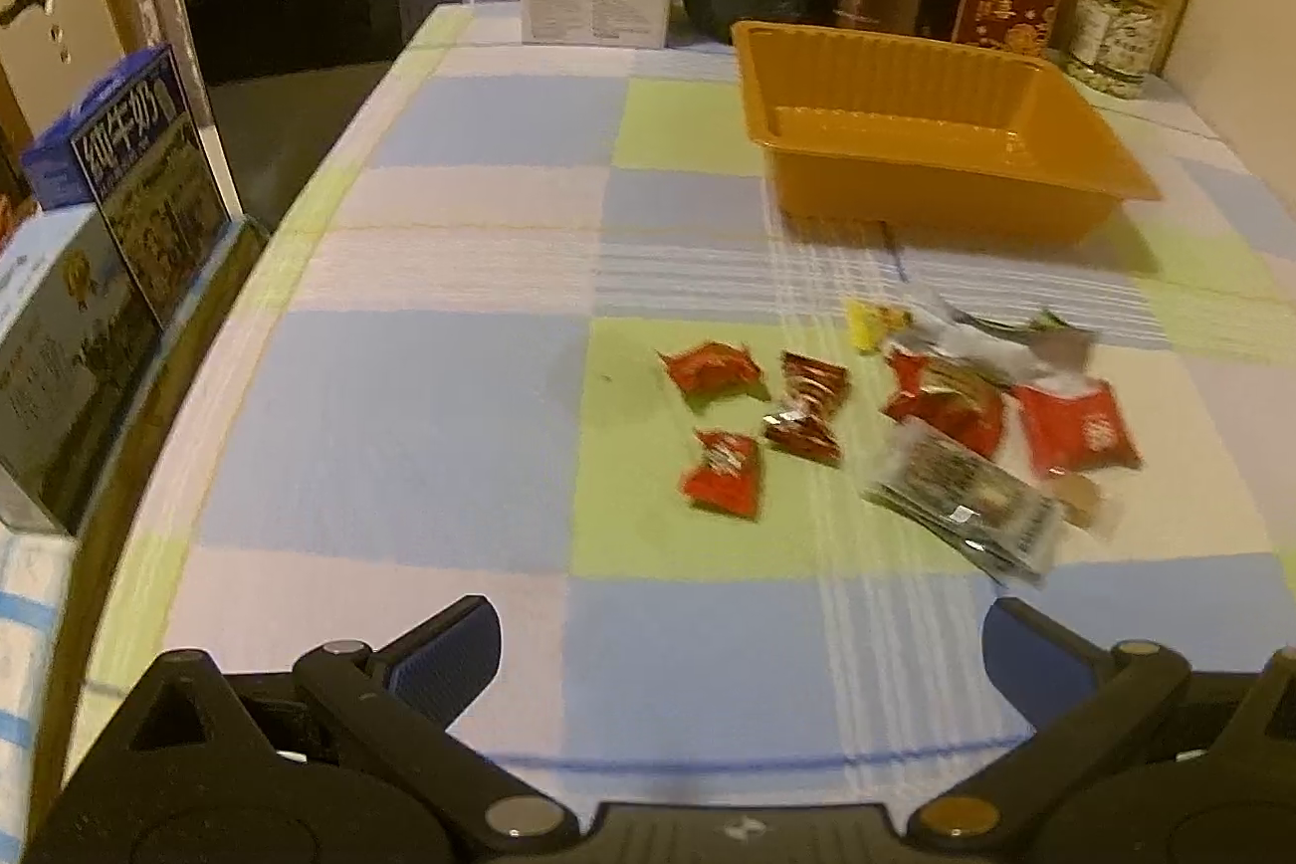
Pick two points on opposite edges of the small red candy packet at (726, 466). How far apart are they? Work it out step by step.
Actual size ≈ 3.3 cm
Edges: (716, 508), (735, 433)
Apparent size = sqrt((735 - 716)^2 + (508 - 433)^2) = 77 px
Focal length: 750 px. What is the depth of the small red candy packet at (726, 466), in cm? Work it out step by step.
Distance from the camera = focal length * actual size / apparent size = 750 * 3.3 / 77 = 32.1 cm
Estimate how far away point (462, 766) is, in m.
0.066
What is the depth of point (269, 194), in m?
0.859
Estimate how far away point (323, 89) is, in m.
0.755
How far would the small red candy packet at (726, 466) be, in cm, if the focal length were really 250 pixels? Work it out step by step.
Distance from the camera = focal length * actual size / apparent size = 250 * 3.3 / 77 = 10.7 cm
